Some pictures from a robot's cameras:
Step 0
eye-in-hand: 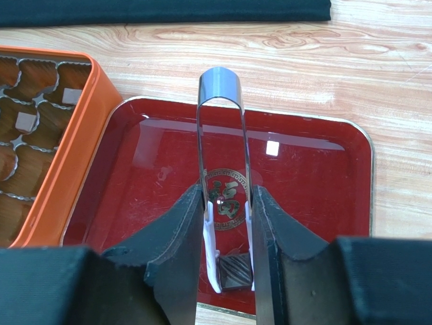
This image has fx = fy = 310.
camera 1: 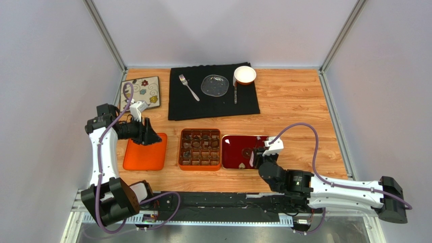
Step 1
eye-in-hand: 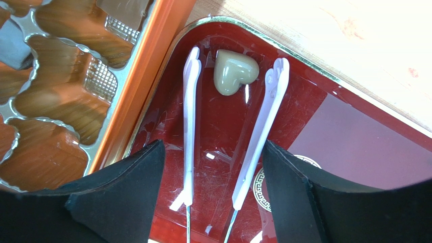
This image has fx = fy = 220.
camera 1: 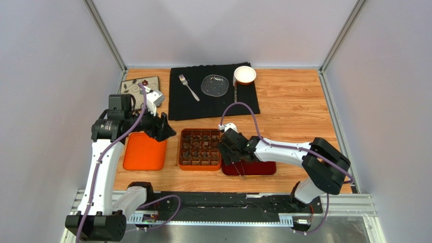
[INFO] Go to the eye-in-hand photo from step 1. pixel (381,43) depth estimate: 5.3in
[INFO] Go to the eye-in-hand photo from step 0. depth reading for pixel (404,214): 9.5in
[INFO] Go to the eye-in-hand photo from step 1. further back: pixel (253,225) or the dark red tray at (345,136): Pixel (253,225)
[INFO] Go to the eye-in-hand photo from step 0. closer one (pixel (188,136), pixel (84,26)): Pixel (188,136)
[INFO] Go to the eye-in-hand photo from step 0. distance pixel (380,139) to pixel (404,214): 2.7in
